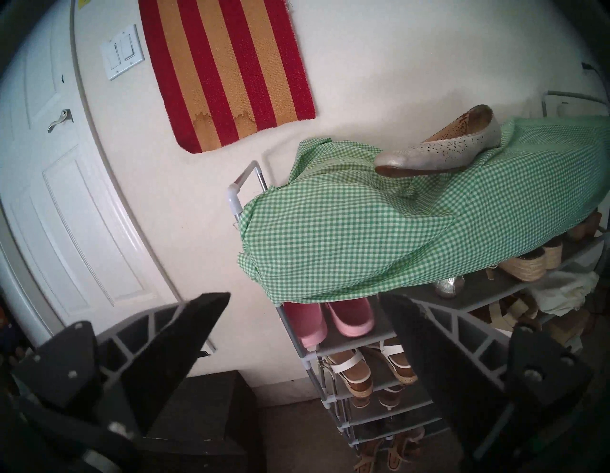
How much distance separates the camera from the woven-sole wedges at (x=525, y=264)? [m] approximately 0.389 metres
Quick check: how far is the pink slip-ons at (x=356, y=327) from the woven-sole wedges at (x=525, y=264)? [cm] approximately 36.0 centimetres
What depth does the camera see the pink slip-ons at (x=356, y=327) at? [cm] approximately 43.9 centimetres
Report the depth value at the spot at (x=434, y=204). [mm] approximately 292 millimetres
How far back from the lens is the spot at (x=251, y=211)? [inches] approximately 11.9 inches
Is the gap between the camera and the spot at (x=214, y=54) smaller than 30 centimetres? no
